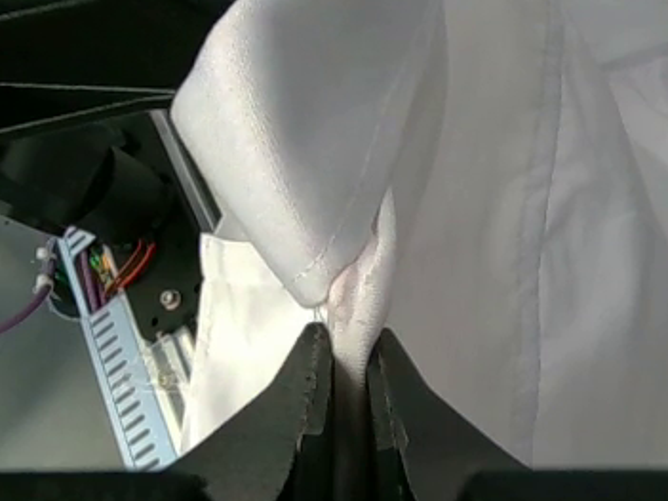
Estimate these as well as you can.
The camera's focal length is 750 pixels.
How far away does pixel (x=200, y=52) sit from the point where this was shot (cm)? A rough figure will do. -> 12 cm
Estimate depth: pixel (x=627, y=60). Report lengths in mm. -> 367 mm
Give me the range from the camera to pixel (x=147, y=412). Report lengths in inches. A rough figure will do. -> 20 in
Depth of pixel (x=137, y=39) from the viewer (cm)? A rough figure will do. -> 12 cm
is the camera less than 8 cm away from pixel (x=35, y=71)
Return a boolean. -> false
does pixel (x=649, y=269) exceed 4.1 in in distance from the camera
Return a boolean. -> true
